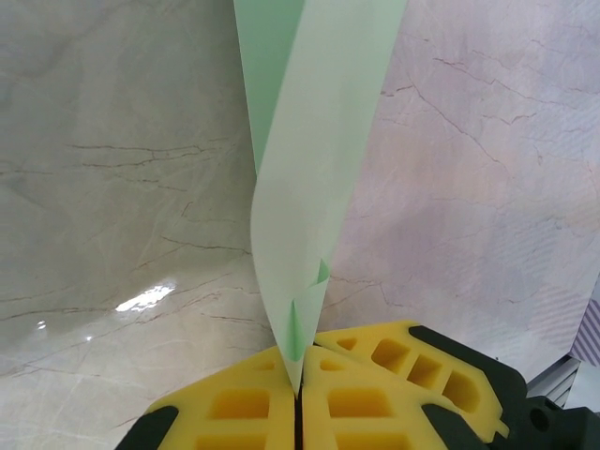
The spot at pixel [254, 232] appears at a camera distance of 11.4 cm.
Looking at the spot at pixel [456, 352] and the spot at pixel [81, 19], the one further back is the spot at pixel [456, 352].
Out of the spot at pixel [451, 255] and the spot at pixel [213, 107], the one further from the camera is the spot at pixel [451, 255].
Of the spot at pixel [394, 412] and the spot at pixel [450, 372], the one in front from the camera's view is the spot at pixel [394, 412].
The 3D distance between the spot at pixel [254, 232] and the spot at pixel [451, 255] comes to 13.6 cm.
